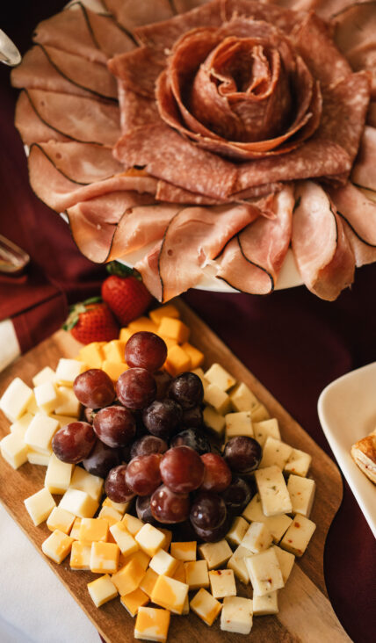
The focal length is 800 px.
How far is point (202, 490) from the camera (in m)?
0.405
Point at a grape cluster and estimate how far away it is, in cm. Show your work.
Pixel: (158, 444)
Edge pixels: (81, 373), (232, 516)
Apparent size = √((232 − 81)² + (516 − 373)²) = 208 px
Actual size ≈ 10.9 cm
Distance from the camera = focal length × actual size / apparent size = 800 × 10.9 / 208 = 41.9 cm
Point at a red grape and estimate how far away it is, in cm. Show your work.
Pixel: (182, 469)
Edge pixels: (174, 447), (189, 491)
Apparent size = √((189 − 174)² + (491 − 447)²) = 46 px
Actual size ≈ 2.3 cm
Distance from the camera = focal length × actual size / apparent size = 800 × 2.3 / 46 = 40.0 cm
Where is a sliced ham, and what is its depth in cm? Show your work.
Pixel: (321, 243)
Edge pixels: (306, 181), (333, 299)
Apparent size = √((333 − 306)² + (299 − 181)²) = 121 px
Actual size ≈ 6.8 cm
Distance from the camera = focal length × actual size / apparent size = 800 × 6.8 / 121 = 45.0 cm
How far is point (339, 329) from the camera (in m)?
0.495
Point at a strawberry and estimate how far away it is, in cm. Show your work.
Pixel: (125, 293)
Edge pixels: (112, 262), (135, 318)
Apparent size = √((135 − 112)² + (318 − 262)²) = 61 px
Actual size ≈ 3.8 cm
Distance from the camera = focal length × actual size / apparent size = 800 × 3.8 / 61 = 49.8 cm
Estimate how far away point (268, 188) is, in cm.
45.3
